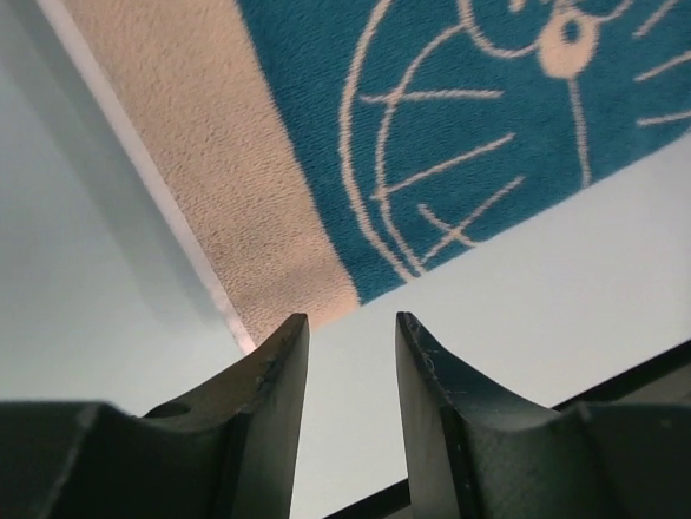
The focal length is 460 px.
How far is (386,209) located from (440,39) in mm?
69

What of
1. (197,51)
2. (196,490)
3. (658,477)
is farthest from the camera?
(197,51)

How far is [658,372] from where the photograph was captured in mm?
375

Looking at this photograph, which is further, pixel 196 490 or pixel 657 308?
pixel 657 308

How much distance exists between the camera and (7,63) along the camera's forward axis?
0.471 ft

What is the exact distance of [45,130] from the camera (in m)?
0.153

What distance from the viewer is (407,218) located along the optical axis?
7.93 inches

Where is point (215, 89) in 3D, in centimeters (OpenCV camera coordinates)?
(-4.6, -6.0, 16.2)

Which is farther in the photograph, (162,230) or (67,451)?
(162,230)

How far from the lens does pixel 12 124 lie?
150mm

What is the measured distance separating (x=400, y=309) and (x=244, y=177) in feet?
0.359

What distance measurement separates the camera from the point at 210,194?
174 mm

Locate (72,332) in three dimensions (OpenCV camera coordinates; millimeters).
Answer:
(-108, 28, 182)

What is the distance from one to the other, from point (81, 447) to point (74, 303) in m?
0.167

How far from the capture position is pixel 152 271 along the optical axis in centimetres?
18.4

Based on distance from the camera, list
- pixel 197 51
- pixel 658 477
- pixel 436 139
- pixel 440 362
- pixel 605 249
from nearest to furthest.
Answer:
pixel 658 477, pixel 440 362, pixel 197 51, pixel 436 139, pixel 605 249

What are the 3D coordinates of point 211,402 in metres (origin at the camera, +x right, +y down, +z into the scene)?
(-0.023, 0.024, 0.077)

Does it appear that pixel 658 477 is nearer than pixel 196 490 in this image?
Yes

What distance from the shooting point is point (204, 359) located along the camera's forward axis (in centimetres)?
20.8

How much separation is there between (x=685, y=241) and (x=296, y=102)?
30.0 cm

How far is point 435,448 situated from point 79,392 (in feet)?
0.561

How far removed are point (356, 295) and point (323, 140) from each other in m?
0.069

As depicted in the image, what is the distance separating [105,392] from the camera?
19.6 centimetres
